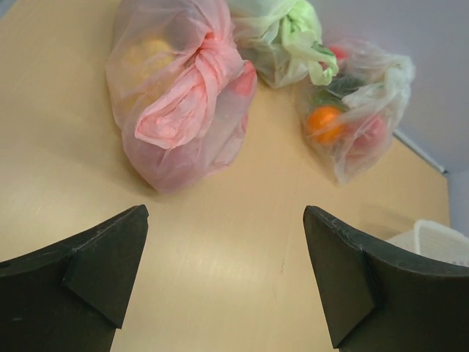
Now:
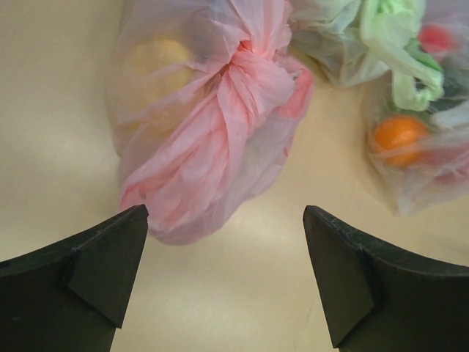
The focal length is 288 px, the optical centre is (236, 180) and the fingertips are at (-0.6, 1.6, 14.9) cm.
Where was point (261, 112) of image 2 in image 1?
[225, 75]
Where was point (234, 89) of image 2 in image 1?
[206, 60]
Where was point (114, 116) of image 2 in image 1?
[117, 95]
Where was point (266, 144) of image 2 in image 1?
[229, 112]
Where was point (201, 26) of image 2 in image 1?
[180, 24]
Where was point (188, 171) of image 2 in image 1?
[183, 106]
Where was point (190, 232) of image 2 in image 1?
[183, 163]
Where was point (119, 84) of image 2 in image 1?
[118, 74]
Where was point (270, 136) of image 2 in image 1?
[231, 106]
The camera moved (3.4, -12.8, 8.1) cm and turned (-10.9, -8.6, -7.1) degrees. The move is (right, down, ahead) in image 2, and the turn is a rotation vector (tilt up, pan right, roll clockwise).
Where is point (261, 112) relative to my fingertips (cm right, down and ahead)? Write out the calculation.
In image 1: (225, 75)
Lens distortion: small
With the camera's turn undone = (225, 75) rotated by (10.9, 8.6, 7.1) degrees = (288, 8)
Parallax in y = 8 - 112 = -104 px
Pixels from centre = 8 - 180 = -172 px
Depth = (focal length * move down - pixels from centre * move ahead) / parallax = (288 * (-12.8) - (-172) * 8.1) / (-104) = (-3686.4 - (-1393.2)) / (-104) = -2293.2 / (-104) = 22.0 cm
Right of the camera = (x - centre x) * depth / focal length = (261 - 236) * 22.0 / 288 = 1.9 cm
Down from the camera = (y - centre y) * depth / focal length = (112 - 180) * 22.0 / 288 = -5.2 cm
From the fingertips = (right, down, depth) - fingertips = (1.9, -5.2, 22.0) - (-0.6, 1.6, 14.9) = (2.5, -6.8, 7.1) cm
Is that point where the fingertips would close? no
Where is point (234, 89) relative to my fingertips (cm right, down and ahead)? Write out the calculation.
In image 1: (206, 60)
Lens distortion: small
With the camera's turn undone = (206, 60) rotated by (10.9, 8.6, 7.1) degrees = (269, -11)
Parallax in y = -11 - 89 = -100 px
Pixels from centre = -11 - 180 = -191 px
Depth = (focal length * move down - pixels from centre * move ahead) / parallax = (288 * (-12.8) - (-191) * 8.1) / (-100) = (-3686.4 - (-1547.1)) / (-100) = -2139.3 / (-100) = 21.4 cm
Right of the camera = (x - centre x) * depth / focal length = (234 - 236) * 21.4 / 288 = -0.1 cm
Down from the camera = (y - centre y) * depth / focal length = (89 - 180) * 21.4 / 288 = -6.8 cm
From the fingertips = (right, down, depth) - fingertips = (-0.1, -6.8, 21.4) - (-0.6, 1.6, 14.9) = (0.5, -8.4, 6.5) cm
Is that point where the fingertips would close? no
